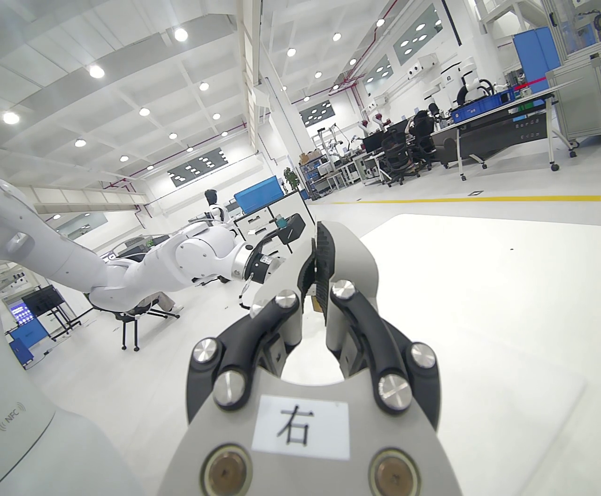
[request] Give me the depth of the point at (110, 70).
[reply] The camera sees the point at (110, 70) at a depth of 2.88 metres.
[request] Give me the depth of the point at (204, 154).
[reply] As far as I can tell, the point at (204, 154) is 6.26 metres from the camera.
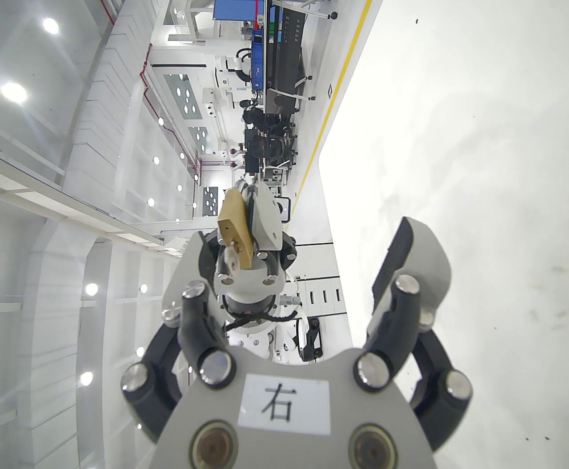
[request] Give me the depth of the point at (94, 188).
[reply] The camera sees the point at (94, 188) at a depth of 3.08 metres.
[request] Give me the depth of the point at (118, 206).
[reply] As far as I can tell, the point at (118, 206) is 3.59 metres from the camera.
